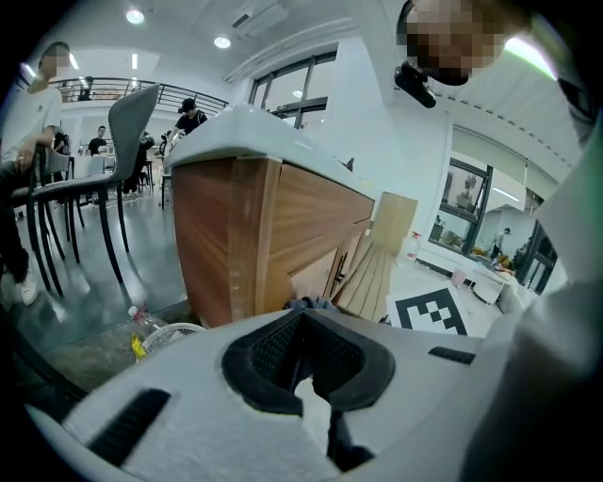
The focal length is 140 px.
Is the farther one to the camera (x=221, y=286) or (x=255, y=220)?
(x=221, y=286)

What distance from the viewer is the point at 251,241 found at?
10.4 cm

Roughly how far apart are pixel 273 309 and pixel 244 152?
0.529ft

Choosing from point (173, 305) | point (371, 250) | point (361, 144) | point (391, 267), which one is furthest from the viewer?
point (361, 144)

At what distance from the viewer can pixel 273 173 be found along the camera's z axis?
0.291ft

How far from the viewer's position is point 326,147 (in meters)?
2.48

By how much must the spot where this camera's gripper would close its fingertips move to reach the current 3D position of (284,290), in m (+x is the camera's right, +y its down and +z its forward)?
(-0.028, 0.008, 0.055)

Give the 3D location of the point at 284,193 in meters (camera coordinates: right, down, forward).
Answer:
(-0.013, -0.035, 0.103)

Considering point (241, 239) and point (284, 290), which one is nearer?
point (241, 239)

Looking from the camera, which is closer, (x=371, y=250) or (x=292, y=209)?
(x=292, y=209)

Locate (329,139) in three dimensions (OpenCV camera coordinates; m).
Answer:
(0.556, -1.948, 2.421)

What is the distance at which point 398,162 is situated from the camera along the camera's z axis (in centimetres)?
191.3

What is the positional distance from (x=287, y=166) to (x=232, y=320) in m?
0.20

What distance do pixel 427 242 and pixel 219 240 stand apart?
2.83m

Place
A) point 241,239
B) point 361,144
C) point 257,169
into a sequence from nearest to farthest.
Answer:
1. point 257,169
2. point 241,239
3. point 361,144

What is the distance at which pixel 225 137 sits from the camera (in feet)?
0.21

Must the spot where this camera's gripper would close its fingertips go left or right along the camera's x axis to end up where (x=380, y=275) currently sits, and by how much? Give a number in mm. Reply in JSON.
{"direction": "right", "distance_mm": 789}

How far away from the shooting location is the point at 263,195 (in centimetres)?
8.9

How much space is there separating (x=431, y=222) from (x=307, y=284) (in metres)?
2.69

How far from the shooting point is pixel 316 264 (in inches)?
9.08

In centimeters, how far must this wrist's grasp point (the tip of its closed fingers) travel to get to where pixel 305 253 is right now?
7.5

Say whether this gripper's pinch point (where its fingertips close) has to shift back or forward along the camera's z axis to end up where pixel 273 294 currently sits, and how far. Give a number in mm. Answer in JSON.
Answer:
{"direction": "forward", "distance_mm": 37}

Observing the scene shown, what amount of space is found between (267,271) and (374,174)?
2664 mm

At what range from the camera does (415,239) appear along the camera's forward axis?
1.68 m

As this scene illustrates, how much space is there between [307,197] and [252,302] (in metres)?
0.11

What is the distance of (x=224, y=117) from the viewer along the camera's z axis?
0.206 ft

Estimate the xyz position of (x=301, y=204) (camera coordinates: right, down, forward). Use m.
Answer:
(0.001, -0.032, 0.128)
